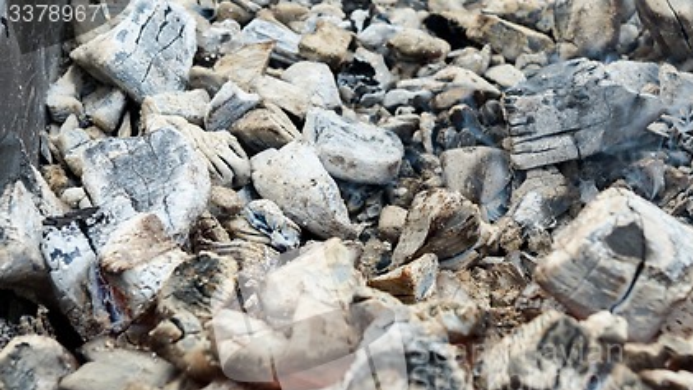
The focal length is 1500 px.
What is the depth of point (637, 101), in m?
0.549
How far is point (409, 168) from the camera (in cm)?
55.7
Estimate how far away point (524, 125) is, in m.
0.547
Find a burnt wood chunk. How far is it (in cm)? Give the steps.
Pixel: (580, 111)
Edge pixels: (509, 132), (655, 83)
Apparent span = √((655 - 509)² + (132 - 83)²) = 154 px
Real span ≈ 5.6 cm
Depth = focal length × real span / apparent span = 1500 × 5.6 / 154 = 54.5 cm
